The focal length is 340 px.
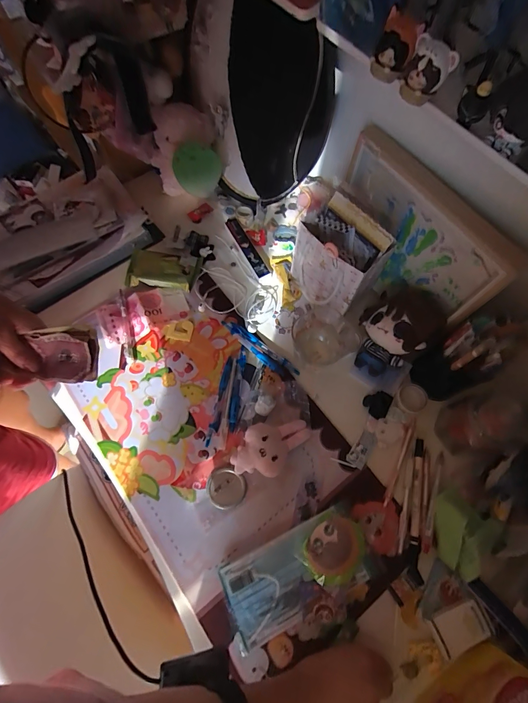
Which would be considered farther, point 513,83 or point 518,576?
point 518,576

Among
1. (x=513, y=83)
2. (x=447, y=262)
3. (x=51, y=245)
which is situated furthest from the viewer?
(x=51, y=245)

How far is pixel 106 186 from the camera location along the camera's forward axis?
0.659m

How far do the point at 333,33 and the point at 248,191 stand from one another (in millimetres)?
346

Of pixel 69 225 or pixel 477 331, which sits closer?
pixel 477 331

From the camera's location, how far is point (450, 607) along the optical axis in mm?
424

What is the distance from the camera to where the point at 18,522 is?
0.449 metres

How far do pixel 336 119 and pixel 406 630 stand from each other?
71.0 centimetres

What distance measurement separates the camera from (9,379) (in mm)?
365

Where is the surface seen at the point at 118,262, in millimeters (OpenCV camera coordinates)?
(-270, -166, 623)

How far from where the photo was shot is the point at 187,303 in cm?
59.7

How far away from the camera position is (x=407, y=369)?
53.5 centimetres

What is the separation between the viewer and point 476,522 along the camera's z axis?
0.431 meters

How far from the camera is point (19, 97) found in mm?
1300

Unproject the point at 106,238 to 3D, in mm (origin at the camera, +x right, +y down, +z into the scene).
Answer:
(-280, -201, 595)

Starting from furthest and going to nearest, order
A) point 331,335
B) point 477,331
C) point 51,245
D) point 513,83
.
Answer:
point 51,245 > point 331,335 > point 477,331 > point 513,83

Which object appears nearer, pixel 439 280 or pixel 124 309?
pixel 439 280

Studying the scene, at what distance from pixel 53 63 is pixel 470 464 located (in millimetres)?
983

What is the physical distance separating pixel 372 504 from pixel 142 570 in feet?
1.335

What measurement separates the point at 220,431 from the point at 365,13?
0.475m

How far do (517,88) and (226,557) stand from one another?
54.7 cm

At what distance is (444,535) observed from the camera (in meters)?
0.444

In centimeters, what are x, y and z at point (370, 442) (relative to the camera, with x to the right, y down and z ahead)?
(16.1, 13.7, 50.7)
